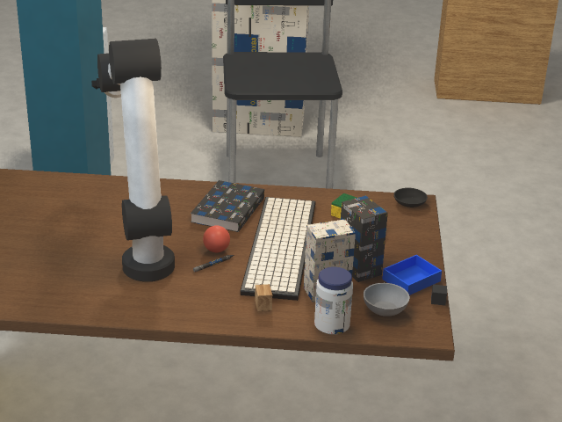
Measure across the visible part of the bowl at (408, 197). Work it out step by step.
True size ≈ 8.4 cm
Opposite edges: (394, 197), (427, 197)
Apparent size = 427 - 394 = 33 px
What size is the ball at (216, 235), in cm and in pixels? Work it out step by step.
True size ≈ 6.2 cm
Opposite edges: (216, 225), (216, 251)
Apparent size = 251 - 225 = 26 px
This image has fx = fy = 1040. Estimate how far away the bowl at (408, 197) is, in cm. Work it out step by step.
Depth = focal length · true size / apparent size = 1040 · 8.4 / 33 = 264.7 cm
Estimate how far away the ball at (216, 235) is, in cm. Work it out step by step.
Depth = focal length · true size / apparent size = 1040 · 6.2 / 26 = 248.0 cm
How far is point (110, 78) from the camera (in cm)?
241.6
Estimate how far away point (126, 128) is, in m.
2.25
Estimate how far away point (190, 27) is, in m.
5.72
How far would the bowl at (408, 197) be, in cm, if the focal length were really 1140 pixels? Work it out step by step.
Depth = focal length · true size / apparent size = 1140 · 8.4 / 33 = 290.2 cm
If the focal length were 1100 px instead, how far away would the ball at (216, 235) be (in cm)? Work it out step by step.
Depth = focal length · true size / apparent size = 1100 · 6.2 / 26 = 262.3 cm
